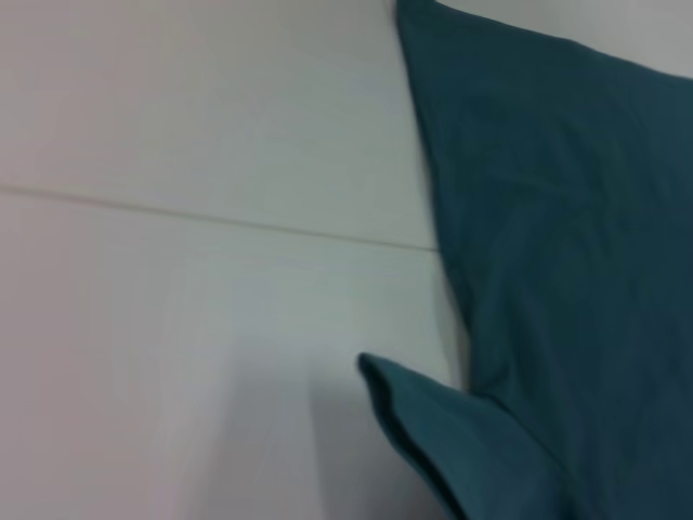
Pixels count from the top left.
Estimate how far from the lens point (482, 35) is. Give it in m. 0.562 m
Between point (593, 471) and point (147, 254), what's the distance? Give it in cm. 22.3 cm
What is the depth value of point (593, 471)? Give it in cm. 29.3 cm
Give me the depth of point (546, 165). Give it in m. 0.459 m
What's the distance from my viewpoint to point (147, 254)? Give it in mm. 306 mm
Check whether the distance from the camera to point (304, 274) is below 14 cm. No
